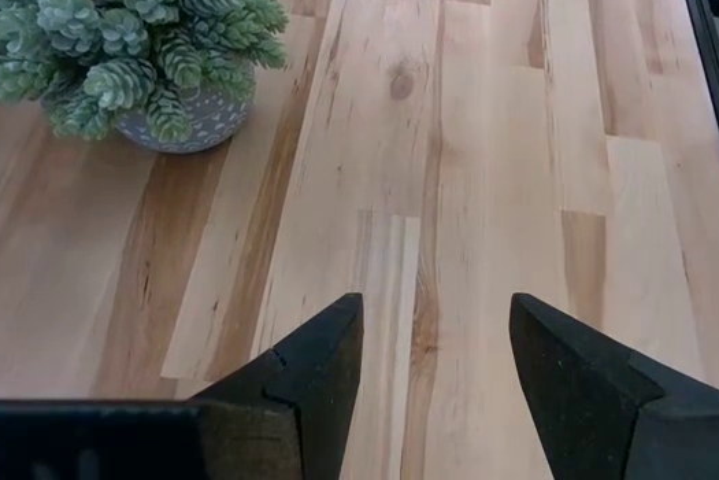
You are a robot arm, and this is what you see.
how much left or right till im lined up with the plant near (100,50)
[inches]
5.5 in left.

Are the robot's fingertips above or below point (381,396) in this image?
Above.

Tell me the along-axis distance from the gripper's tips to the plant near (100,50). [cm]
10.8 cm.

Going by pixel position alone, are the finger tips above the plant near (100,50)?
No.

